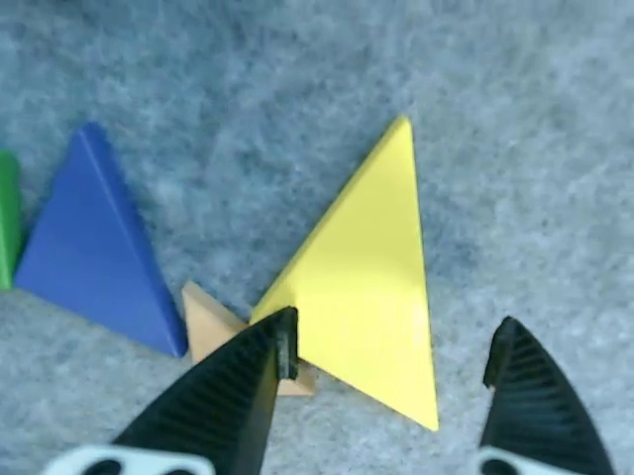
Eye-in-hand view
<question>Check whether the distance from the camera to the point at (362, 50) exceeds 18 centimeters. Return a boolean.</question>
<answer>False</answer>
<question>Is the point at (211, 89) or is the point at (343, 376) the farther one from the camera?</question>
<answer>That's the point at (343, 376).</answer>
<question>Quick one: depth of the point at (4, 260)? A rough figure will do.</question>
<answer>Close to 11 centimeters.</answer>
